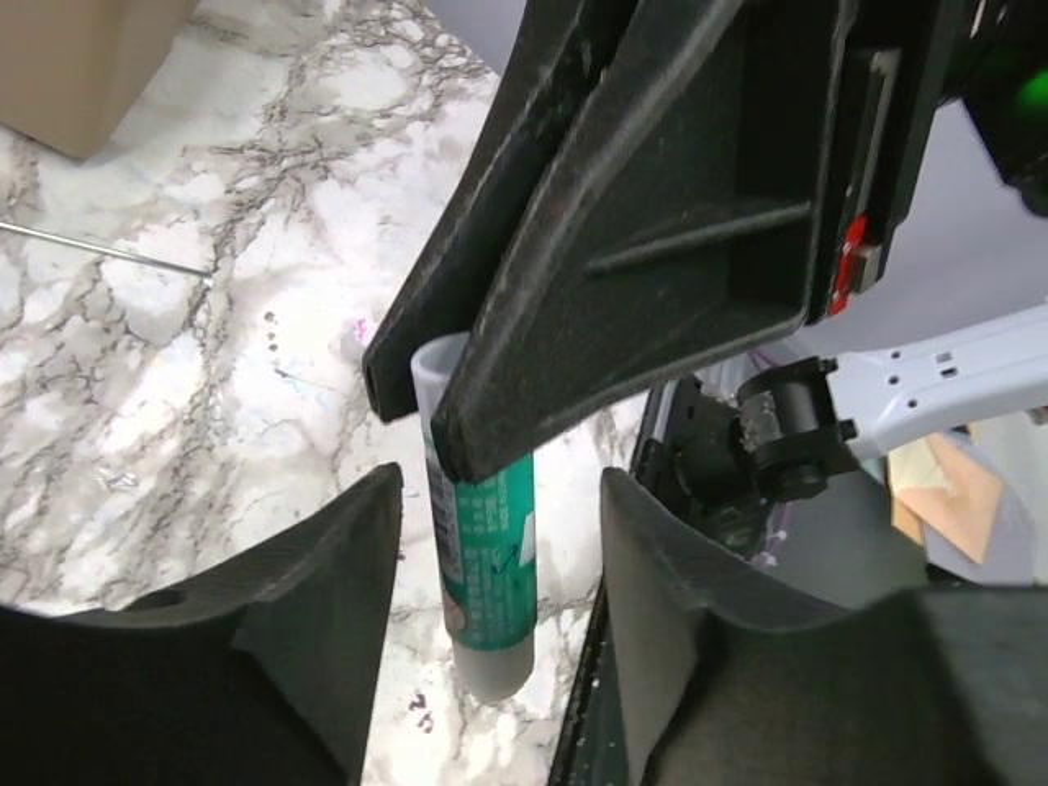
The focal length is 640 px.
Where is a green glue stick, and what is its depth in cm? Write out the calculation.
Location: (485, 519)
Edges: (435, 523), (534, 510)
Apparent span = √((534 - 435)² + (523 - 510)²) = 100 px
Actual span ≈ 1.8 cm
Depth = focal length · actual span / apparent span = 640 · 1.8 / 100 = 11.5 cm
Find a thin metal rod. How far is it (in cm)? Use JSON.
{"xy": [9, 228], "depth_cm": 30.8}
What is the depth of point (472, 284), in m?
0.110
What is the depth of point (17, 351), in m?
0.292
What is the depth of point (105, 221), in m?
0.338
